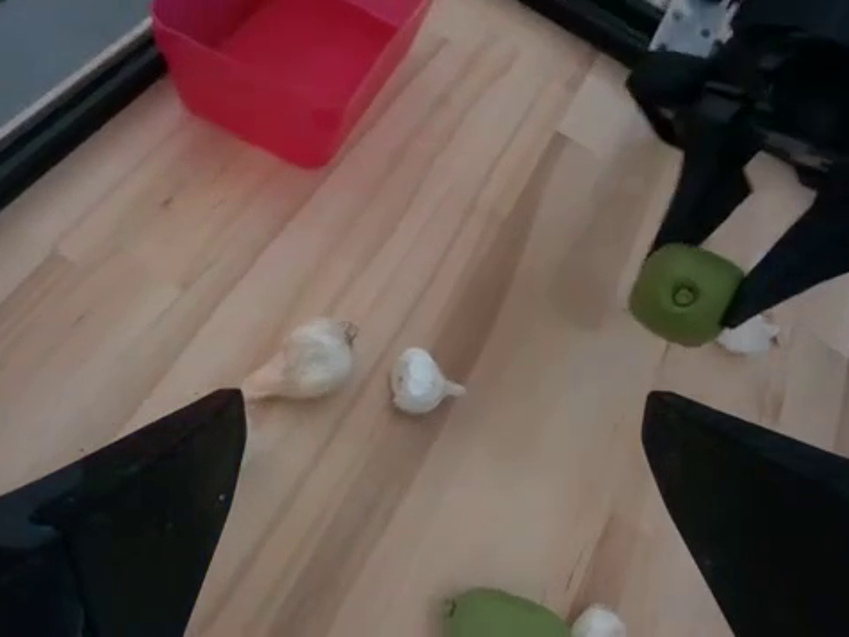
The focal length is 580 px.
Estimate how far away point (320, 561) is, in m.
0.29
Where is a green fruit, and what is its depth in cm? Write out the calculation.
Pixel: (689, 281)
Endpoints: (664, 337), (702, 250)
Span in the image = √((702 − 664)² + (337 − 250)²) = 95 px
True span ≈ 4.0 cm
Distance = focal length × true span ÷ span in the image = 580 × 4.0 ÷ 95 = 24.4 cm
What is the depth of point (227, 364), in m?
0.32
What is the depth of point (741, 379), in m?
0.40
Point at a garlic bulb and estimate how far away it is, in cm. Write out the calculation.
Pixel: (420, 386)
Endpoints: (394, 362), (438, 404)
Span in the image = √((438 − 394)² + (404 − 362)²) = 61 px
True span ≈ 3.3 cm
Distance = focal length × true span ÷ span in the image = 580 × 3.3 ÷ 61 = 31.4 cm
